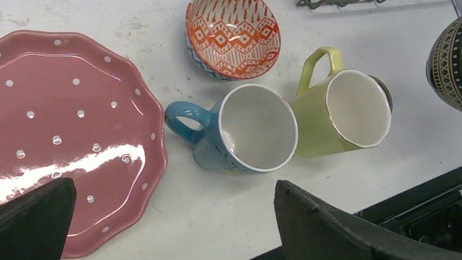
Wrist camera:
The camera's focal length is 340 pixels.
Should a rope on the pink white-dotted scalloped plate at column 41, row 111 be pulled rightwards to centre it in the frame?
Options: no | yes
yes
If the pale-yellow mug at column 342, row 107 is dragged toward the light-blue mug at column 243, row 142, which side of the pale-yellow mug at column 342, row 107 leads, left or right?
Options: right | left
left
If I poke the pale-yellow mug at column 342, row 107 on its left side, will it slide toward the centre of the photo?
Options: no | yes
no
After flipping this image so left swaps with right, is the pink white-dotted scalloped plate at column 41, row 111 on the right or left?
Options: left | right
right
